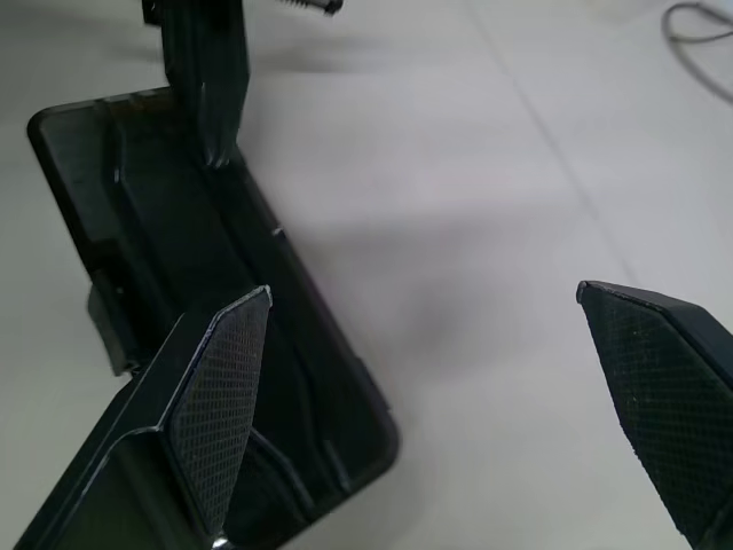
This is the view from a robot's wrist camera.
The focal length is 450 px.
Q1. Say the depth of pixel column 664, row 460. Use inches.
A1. Pixel column 664, row 460 sits about 2.9 in away.

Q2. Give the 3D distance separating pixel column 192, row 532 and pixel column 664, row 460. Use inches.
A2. 2.9 in

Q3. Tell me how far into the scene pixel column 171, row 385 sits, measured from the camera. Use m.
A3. The depth is 0.062 m.

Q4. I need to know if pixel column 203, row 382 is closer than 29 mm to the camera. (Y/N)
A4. N.

